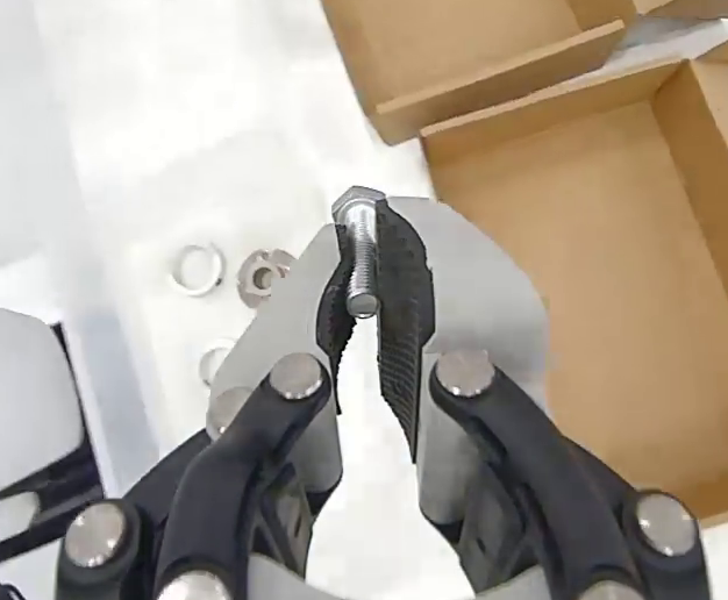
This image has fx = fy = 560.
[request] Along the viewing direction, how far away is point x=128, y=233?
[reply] 509 millimetres.
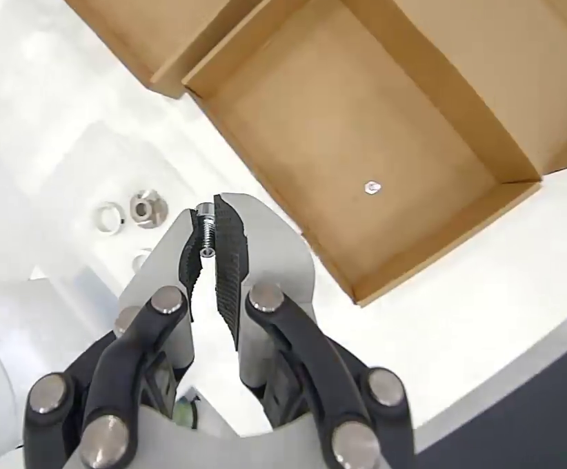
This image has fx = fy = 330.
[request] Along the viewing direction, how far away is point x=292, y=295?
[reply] 95 millimetres.
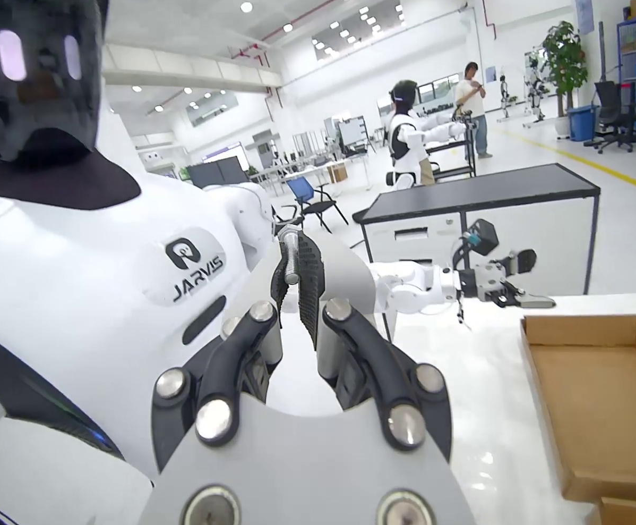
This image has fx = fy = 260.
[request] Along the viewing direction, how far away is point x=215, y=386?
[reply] 65 millimetres.
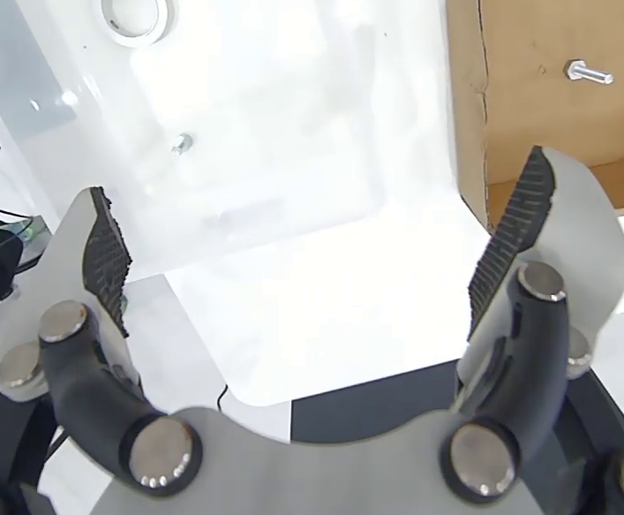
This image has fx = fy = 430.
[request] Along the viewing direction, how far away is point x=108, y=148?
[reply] 319 millimetres.
